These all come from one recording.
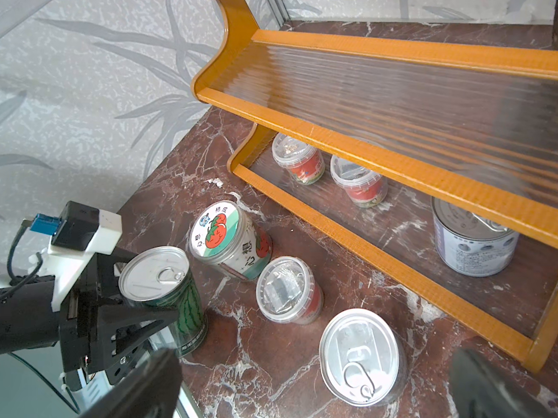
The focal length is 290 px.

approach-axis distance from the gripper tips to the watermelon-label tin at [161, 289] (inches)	7.1
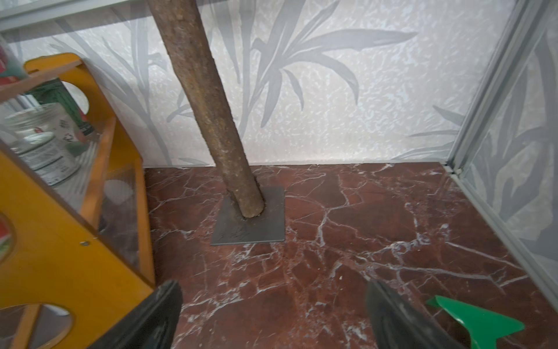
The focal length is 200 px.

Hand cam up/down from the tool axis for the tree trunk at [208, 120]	up
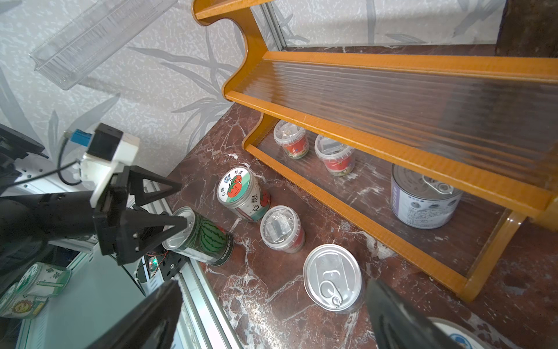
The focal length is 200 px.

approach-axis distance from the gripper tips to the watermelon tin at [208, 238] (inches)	8.5
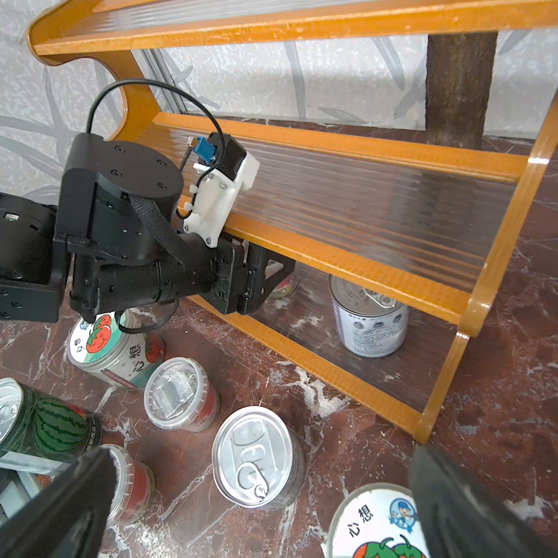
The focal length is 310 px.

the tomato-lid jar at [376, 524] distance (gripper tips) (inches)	6.6
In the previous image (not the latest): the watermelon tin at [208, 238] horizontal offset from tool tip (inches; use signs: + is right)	-4.8
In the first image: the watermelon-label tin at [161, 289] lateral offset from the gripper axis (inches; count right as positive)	-6.8
